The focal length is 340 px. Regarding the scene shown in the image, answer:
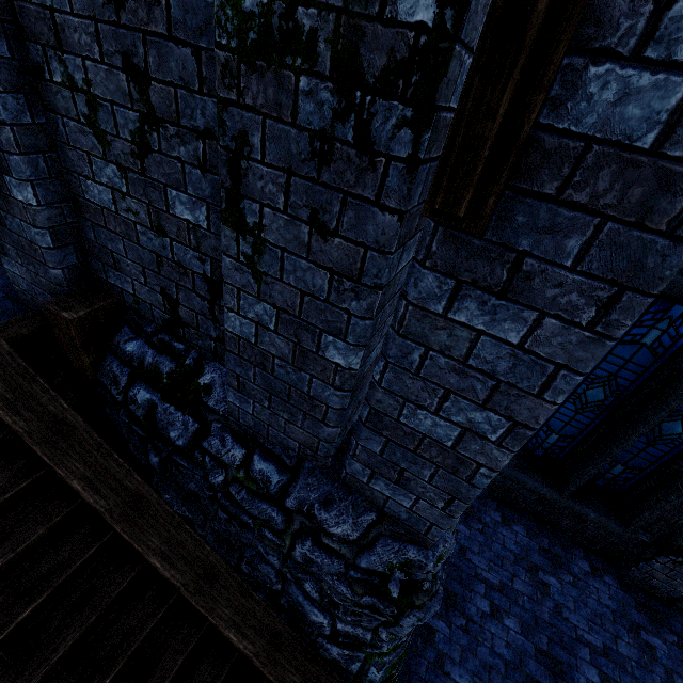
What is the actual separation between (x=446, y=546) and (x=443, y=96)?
290 centimetres

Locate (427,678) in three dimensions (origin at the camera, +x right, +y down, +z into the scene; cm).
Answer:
(108, 421, 427)

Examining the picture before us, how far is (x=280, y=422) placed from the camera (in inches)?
101

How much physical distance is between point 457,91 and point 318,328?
3.99 feet

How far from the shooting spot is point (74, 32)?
6.67 feet

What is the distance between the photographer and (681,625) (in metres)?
5.29

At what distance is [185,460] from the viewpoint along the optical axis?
312 centimetres

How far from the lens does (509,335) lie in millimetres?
1431

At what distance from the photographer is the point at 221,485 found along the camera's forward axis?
302 centimetres

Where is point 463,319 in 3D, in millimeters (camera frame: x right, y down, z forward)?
(533, -95, 1489)

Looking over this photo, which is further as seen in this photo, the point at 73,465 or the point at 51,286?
the point at 51,286

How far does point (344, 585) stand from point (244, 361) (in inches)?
78.2

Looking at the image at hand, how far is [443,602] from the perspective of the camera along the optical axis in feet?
16.2

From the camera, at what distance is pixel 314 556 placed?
2762 mm

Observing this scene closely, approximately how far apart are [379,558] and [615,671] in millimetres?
5021

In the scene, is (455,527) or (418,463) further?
(455,527)

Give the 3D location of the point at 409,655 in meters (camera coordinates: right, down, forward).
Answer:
(0.87, 4.06, 4.41)

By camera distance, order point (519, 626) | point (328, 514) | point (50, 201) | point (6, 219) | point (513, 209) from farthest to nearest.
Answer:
point (519, 626)
point (6, 219)
point (50, 201)
point (328, 514)
point (513, 209)

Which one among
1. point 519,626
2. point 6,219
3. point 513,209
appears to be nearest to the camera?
point 513,209

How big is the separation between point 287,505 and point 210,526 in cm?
147

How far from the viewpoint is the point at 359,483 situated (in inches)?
98.0

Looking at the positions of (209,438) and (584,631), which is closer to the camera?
(209,438)

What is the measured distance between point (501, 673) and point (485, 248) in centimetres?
583
